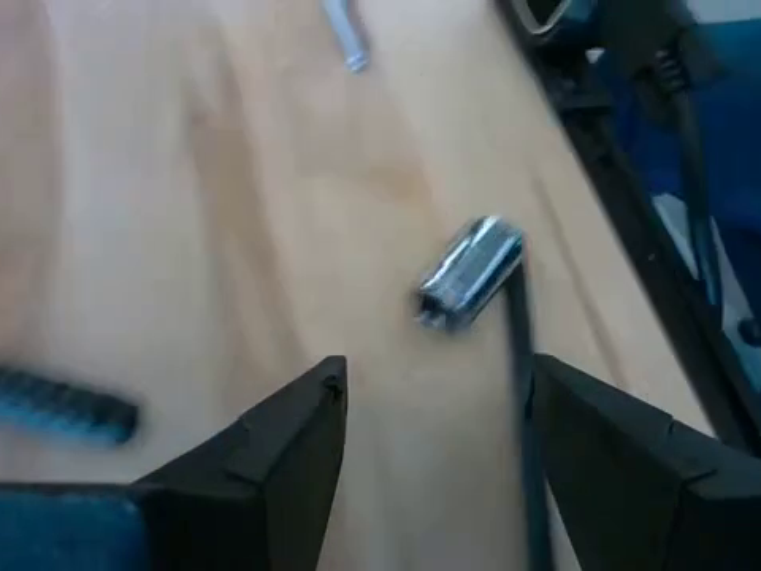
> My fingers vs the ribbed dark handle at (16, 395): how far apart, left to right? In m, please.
left: 0.079 m
